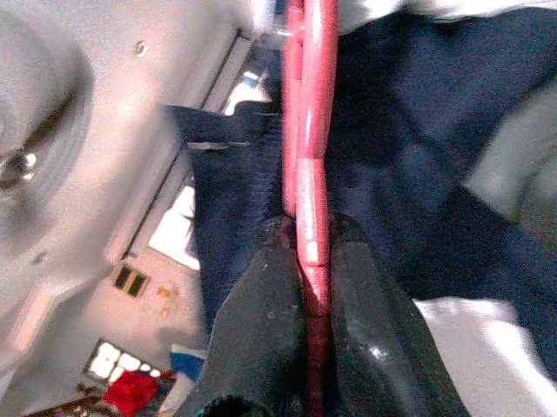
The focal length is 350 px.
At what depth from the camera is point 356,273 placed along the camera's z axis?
0.219 feet

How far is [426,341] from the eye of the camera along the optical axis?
0.197ft

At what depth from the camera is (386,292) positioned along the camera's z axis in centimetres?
6.4

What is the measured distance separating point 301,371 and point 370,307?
16mm

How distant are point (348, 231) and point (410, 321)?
0.02m

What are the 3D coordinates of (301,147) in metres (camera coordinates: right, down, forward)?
(0.005, -0.013, 0.078)

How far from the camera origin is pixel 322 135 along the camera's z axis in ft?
0.26

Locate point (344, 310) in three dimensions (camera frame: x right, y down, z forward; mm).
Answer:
(11, 18, 61)

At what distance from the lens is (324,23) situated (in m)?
0.07

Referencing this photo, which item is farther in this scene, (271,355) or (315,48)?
(315,48)

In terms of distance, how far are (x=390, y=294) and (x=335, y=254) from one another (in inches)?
0.53

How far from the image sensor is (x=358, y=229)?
79 millimetres

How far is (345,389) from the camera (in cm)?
6.2

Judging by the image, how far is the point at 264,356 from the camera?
0.06 meters

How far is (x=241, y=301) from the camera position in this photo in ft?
0.21

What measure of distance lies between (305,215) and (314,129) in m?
0.02

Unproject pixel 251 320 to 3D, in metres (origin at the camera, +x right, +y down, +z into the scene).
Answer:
(-0.005, 0.020, 0.060)

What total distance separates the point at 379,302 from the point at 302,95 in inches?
1.81
